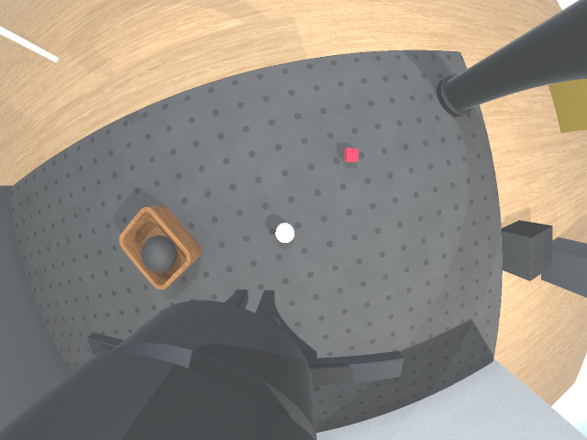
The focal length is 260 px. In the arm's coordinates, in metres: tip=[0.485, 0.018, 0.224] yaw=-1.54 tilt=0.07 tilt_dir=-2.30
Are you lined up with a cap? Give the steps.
Cap: pixel (284, 232)
Going straight down, the gripper lands at: (272, 226)
Gap right in the image ≈ 0.020 m
Gap up in the image ≈ -0.007 m
Image right, in the arm's axes = (cos(yaw), sin(yaw)) = (cos(-1.54), sin(-1.54)) = (0.031, -1.000)
Image up, in the arm's axes = (-sin(yaw), cos(yaw)) = (1.000, 0.031)
Move = gap right · image right + gap up · image up = 0.020 · (0.031, -1.000) + (-0.007) · (1.000, 0.031) = (-0.006, -0.020) m
Goal = tip + move = (0.485, 0.018) + (-0.006, -0.020) = (0.479, -0.002) m
Length of the move = √((-0.006)² + (-0.020)²) = 0.021 m
Lined up (within 0.02 m)? 0.021 ≥ 0.02, so no
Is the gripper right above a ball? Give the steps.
Ball: pixel (159, 254)
Going straight down, the gripper lands at: (272, 226)
Gap right in the image ≈ -0.187 m
Gap up in the image ≈ -0.035 m
Image right, in the arm's axes = (cos(yaw), sin(yaw)) = (cos(-1.54), sin(-1.54)) = (0.031, -1.000)
Image up, in the arm's axes = (-sin(yaw), cos(yaw)) = (1.000, 0.031)
Move = gap right · image right + gap up · image up = -0.187 · (0.031, -1.000) + (-0.035) · (1.000, 0.031) = (-0.041, 0.186) m
Goal = tip + move = (0.485, 0.018) + (-0.041, 0.186) = (0.444, 0.204) m
Length of the move = √((-0.041)² + 0.186²) = 0.190 m
Lined up (within 0.02 m)? 0.190 ≥ 0.02, so no
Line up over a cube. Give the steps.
Cube: pixel (350, 155)
Going straight down, the gripper lands at: (272, 226)
Gap right in the image ≈ 0.134 m
Gap up in the image ≈ 0.122 m
Image right, in the arm's axes = (cos(yaw), sin(yaw)) = (cos(-1.54), sin(-1.54)) = (0.031, -1.000)
Image up, in the arm's axes = (-sin(yaw), cos(yaw)) = (1.000, 0.031)
Move = gap right · image right + gap up · image up = 0.134 · (0.031, -1.000) + 0.122 · (1.000, 0.031) = (0.126, -0.130) m
Goal = tip + move = (0.485, 0.018) + (0.126, -0.130) = (0.611, -0.112) m
Length of the move = √(0.126² + (-0.130)²) = 0.181 m
Lined up to begin with (within 0.02 m)? 0.181 ≥ 0.02, so no
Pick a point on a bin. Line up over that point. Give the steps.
Bin: pixel (151, 227)
Going straight down, the gripper lands at: (272, 226)
Gap right in the image ≈ -0.231 m
Gap up in the image ≈ 0.001 m
Image right, in the arm's axes = (cos(yaw), sin(yaw)) = (cos(-1.54), sin(-1.54)) = (0.031, -1.000)
Image up, in the arm's axes = (-sin(yaw), cos(yaw)) = (1.000, 0.031)
Move = gap right · image right + gap up · image up = -0.231 · (0.031, -1.000) + 0.001 · (1.000, 0.031) = (-0.006, 0.231) m
Goal = tip + move = (0.485, 0.018) + (-0.006, 0.231) = (0.479, 0.249) m
Length of the move = √((-0.006)² + 0.231²) = 0.231 m
Lined up to begin with (within 0.02 m)? 0.231 ≥ 0.02, so no
